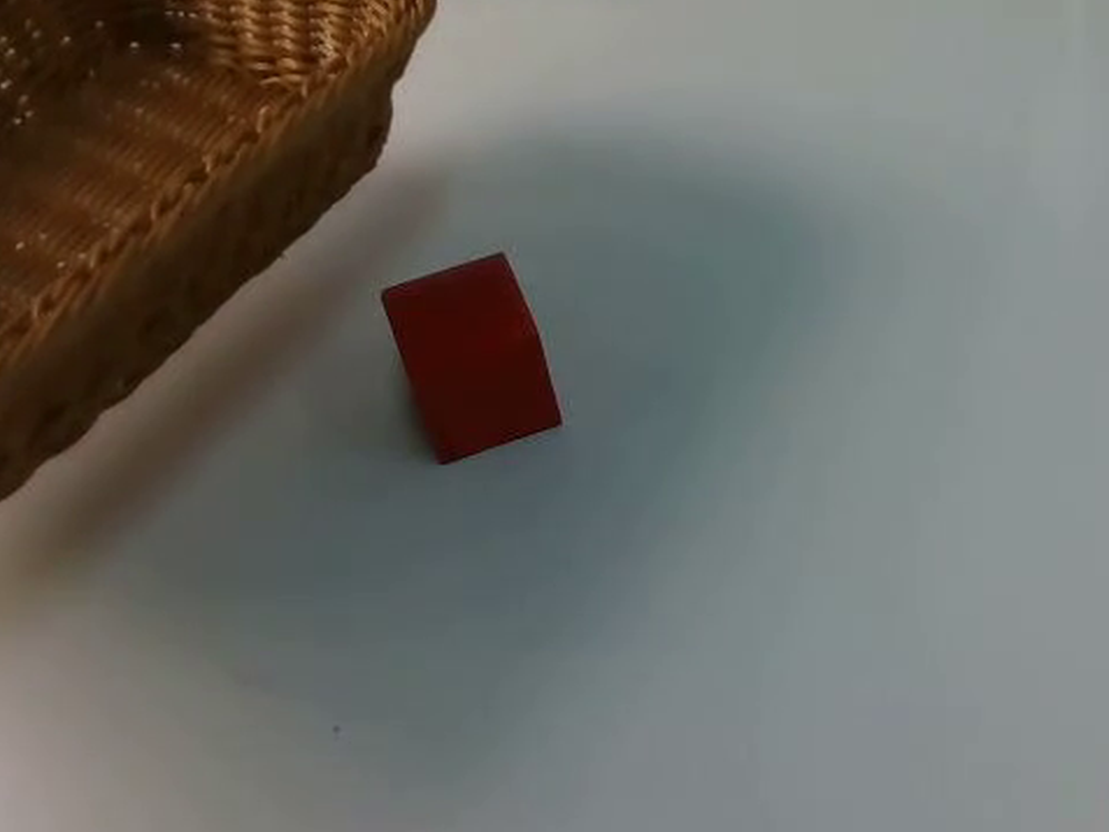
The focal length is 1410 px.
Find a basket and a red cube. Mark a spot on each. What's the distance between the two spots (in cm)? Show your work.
Basket: at (170, 66), depth ≈ 61.9 cm
Red cube: at (461, 321), depth ≈ 49.8 cm
Difference in the image plane ≈ 18.9 cm
Depth difference = 61.9 − 49.8 = 12.1 cm
Straight-line distance = √(difference in the image plane² + depth difference²) = √(18.9² + 12.1²) = 22.4 cm
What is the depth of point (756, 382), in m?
0.537
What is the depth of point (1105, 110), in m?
0.625
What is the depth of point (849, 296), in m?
0.564
